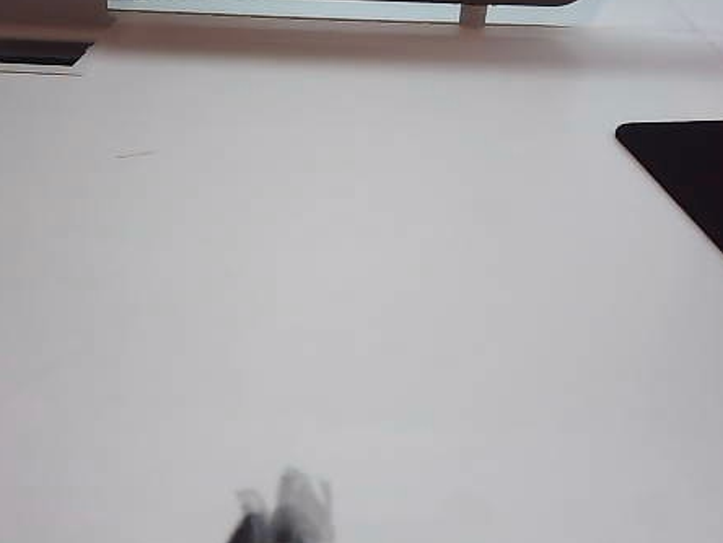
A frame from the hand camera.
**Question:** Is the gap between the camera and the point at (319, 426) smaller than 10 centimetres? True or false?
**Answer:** False

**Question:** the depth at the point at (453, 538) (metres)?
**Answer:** ~0.250 metres

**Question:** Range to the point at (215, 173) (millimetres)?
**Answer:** ~437 millimetres

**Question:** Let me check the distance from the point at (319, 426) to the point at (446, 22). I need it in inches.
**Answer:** ~19.8 inches

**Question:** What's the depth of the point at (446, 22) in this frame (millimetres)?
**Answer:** ~684 millimetres

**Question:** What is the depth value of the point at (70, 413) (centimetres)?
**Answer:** ~28.5 centimetres

